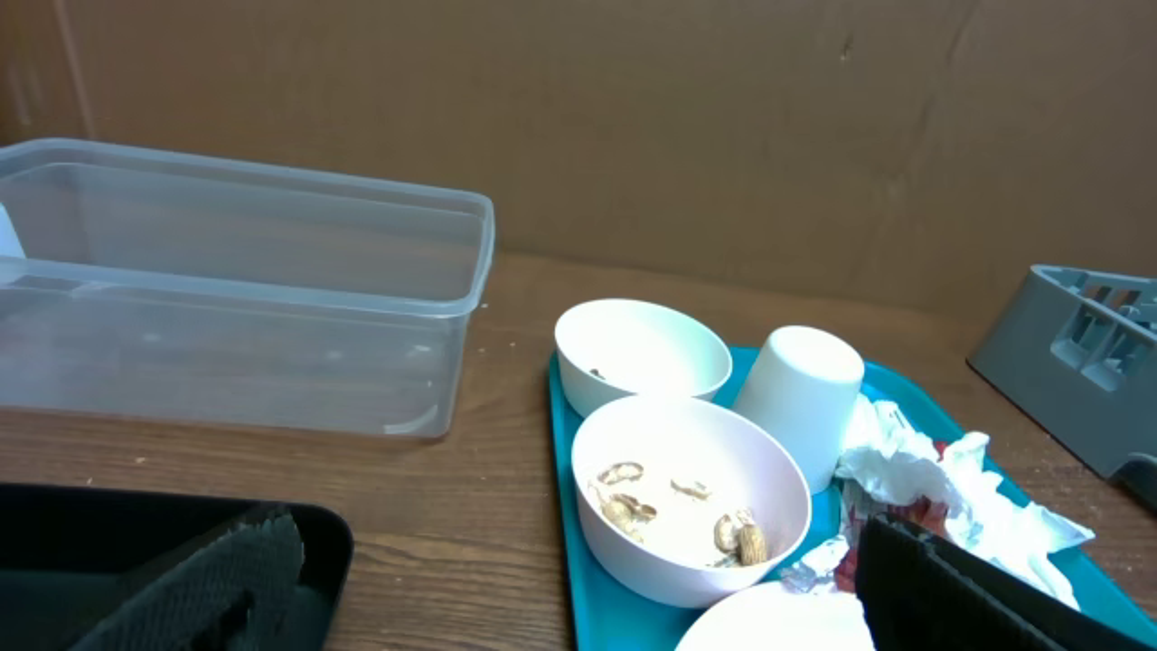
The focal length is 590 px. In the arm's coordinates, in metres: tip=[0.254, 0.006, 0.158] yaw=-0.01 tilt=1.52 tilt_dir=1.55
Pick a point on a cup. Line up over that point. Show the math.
Cup: at (801, 398)
Where the gripper would land: below the image
Offset right in the image ≈ 0.145 m
Offset up in the image ≈ 0.205 m
Image right, in the arm's axes = (cos(yaw), sin(yaw)) = (cos(-0.01), sin(-0.01)) = (1.000, -0.010)
Image up, in the arm's axes = (-sin(yaw), cos(yaw)) = (0.010, 1.000)
Move = offset right × image right + offset up × image up = 0.145 × (1.000, -0.010) + 0.205 × (0.010, 1.000) = (0.147, 0.204) m
New position = tip + move = (0.254, 0.006) + (0.147, 0.204) = (0.401, 0.210) m
Distance to move = √(0.147² + 0.204²) = 0.251 m
Lined up before the move (within 0.02 m)? 0.251 ≥ 0.02, so no
